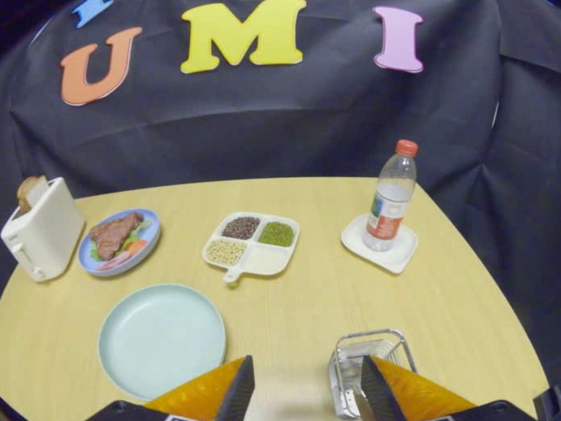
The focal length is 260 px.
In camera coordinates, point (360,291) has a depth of 390 millimeters.
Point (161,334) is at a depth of 320 millimeters.
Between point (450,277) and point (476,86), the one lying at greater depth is point (476,86).
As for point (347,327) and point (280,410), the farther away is point (347,327).
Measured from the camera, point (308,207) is 607 millimeters away.
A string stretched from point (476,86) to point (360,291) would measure 909 millimeters.
